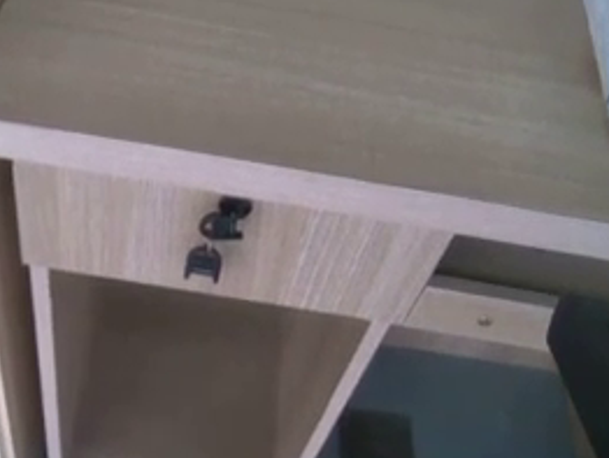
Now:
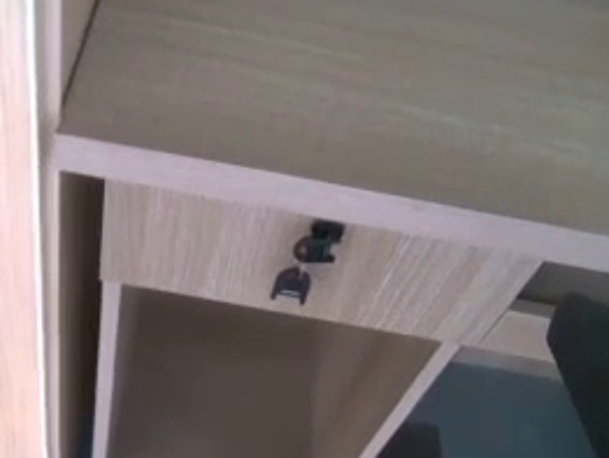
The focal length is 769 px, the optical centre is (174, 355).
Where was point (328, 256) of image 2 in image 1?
[235, 233]
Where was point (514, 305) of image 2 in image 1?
[433, 281]
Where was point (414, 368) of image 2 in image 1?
[351, 349]
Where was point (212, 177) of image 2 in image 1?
[110, 154]
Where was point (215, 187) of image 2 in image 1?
[113, 163]
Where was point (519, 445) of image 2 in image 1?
[490, 433]
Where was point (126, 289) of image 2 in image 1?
[55, 274]
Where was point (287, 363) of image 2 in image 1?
[251, 354]
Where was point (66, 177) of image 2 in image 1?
out of view
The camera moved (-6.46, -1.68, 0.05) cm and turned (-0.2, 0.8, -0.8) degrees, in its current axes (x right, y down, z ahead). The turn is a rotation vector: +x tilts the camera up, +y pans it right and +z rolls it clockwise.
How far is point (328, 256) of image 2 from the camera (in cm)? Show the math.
Match in image 1: (235, 233)
Lens distortion: small
Corrected for the turn = (235, 233) rotated by (0.2, -0.8, 0.8) degrees = (226, 231)
Shift in x = 226 - 328 = -102 px
Pixels from centre = 226 - 174 = 52 px
Depth = (focal length * move right - pixels from centre * move ahead) / shift = (769 * (-6.46) - 52 * 0.05) / (-102) = (-4967.74 - 2.6) / (-102) = -4970.34 / (-102) = 48.7 cm
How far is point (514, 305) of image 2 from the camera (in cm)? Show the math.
Match in image 1: (433, 281)
Lens distortion: small
Corrected for the turn = (433, 281) rotated by (0.2, -0.8, 0.8) degrees = (422, 282)
Shift in x = 422 - 514 = -92 px
Pixels from centre = 422 - 174 = 248 px
Depth = (focal length * move right - pixels from centre * move ahead) / shift = (769 * (-6.46) - 248 * 0.05) / (-92) = (-4967.74 - 12.4) / (-92) = -4980.14 / (-92) = 54.1 cm
